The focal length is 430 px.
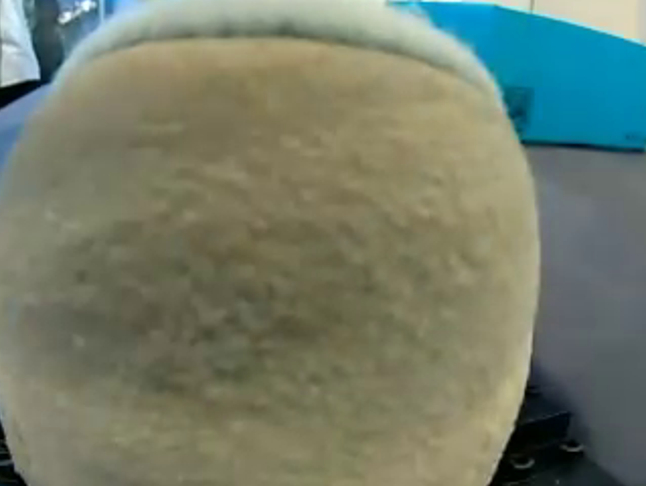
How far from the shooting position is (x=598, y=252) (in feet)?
0.773

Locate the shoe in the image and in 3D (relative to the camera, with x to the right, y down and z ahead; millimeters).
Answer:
[262, 320], at (-6, 8, 44)

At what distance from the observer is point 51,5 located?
1.562 metres

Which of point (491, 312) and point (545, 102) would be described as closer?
point (491, 312)

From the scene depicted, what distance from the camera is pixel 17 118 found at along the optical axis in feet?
1.496

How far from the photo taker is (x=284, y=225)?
0.043 meters

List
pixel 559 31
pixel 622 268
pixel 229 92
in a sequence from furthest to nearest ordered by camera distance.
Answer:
pixel 559 31 > pixel 622 268 > pixel 229 92

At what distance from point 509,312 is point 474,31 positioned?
426mm

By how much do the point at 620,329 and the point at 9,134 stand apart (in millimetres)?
590

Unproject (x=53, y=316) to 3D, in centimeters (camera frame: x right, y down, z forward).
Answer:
(-3.2, 1.0, 4.3)

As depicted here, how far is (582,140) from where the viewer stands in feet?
1.420

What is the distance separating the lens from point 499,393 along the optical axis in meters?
0.054

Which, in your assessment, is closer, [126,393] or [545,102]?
[126,393]

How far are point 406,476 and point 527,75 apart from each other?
436 millimetres

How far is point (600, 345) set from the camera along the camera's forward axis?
0.166 meters

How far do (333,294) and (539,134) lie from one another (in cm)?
46.1

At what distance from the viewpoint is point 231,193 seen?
0.140ft

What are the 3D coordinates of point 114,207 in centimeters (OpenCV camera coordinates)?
(-2.2, -0.4, 4.2)
